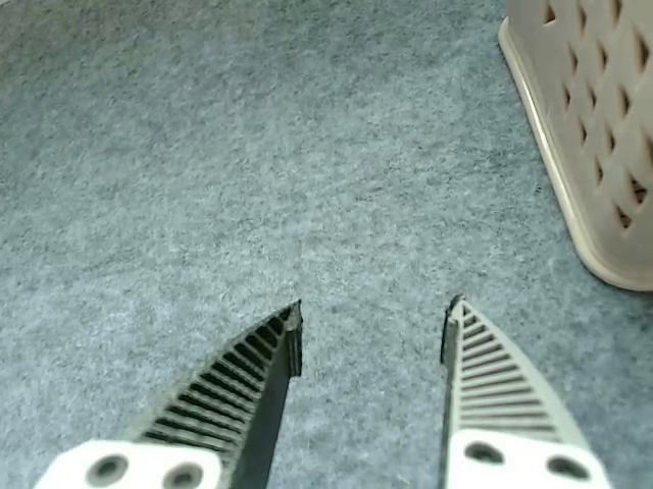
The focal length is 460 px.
pixel 94,345 further than 30 cm from cam
A) No B) Yes

A

How much distance separates the camera from pixel 495,336?
A) 10.0 cm B) 21.7 cm

A

Pixel 480,355 is how far from the camera?
A) 9.6 cm B) 19.6 cm C) 13.7 cm

A

Can you measure pixel 453,161 to pixel 645,398?
A) 37.5 cm B) 10.8 cm C) 5.8 cm D) 20.1 cm

B

What's the z-distance of pixel 57,208 from the camera?
A) 40.9 cm B) 25.6 cm

B

